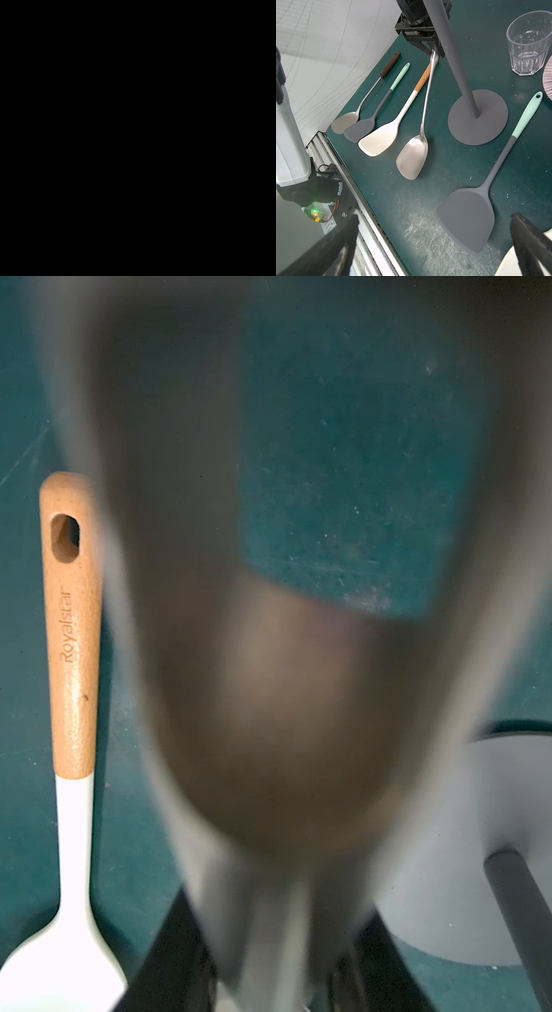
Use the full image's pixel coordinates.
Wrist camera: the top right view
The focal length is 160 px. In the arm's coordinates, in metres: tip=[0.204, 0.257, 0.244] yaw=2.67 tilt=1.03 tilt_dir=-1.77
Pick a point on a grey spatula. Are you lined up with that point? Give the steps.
Grey spatula: pixel (525, 112)
Where the gripper would land if lowered vertically: (484, 226)
Error right in the picture ~ 0.112 m
Error up in the picture ~ 0.192 m
Picture right, in the arm's axes = (cos(yaw), sin(yaw)) = (cos(2.67), sin(2.67)) = (-0.891, 0.454)
Picture up, in the arm's axes = (-sin(yaw), cos(yaw)) = (-0.454, -0.891)
Move = error right * picture right + error up * picture up = 0.112 * (-0.891, 0.454) + 0.192 * (-0.454, -0.891) = (-0.187, -0.120) m
Target = tip + move = (0.204, 0.257) + (-0.187, -0.120) = (0.017, 0.137) m
Length of the move = sqrt((-0.187)**2 + (-0.120)**2) = 0.222 m
Lined up (within 0.02 m)? 0.222 >= 0.02, so no
